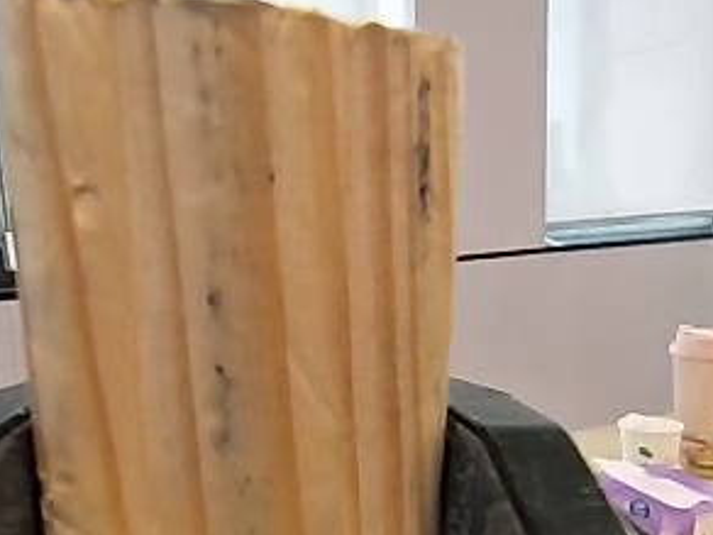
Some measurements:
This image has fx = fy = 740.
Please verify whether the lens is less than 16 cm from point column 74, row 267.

Yes.

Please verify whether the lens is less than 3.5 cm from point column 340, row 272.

No.

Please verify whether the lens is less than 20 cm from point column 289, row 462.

Yes.

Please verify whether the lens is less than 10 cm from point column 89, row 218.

Yes.

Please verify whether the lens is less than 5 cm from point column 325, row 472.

No.

